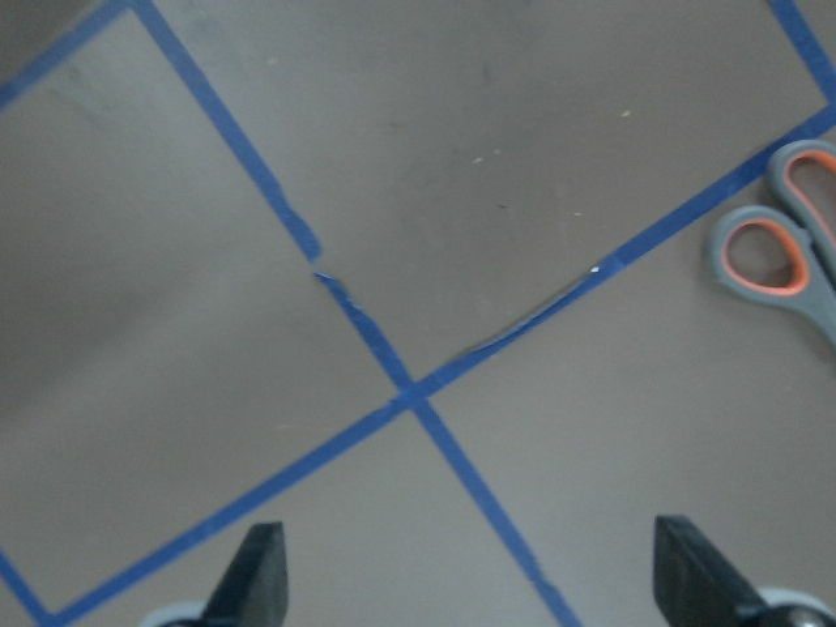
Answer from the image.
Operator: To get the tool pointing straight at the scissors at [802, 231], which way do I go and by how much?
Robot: right: 160 mm, up: 83 mm
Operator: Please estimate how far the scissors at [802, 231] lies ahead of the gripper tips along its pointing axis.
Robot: 125 mm
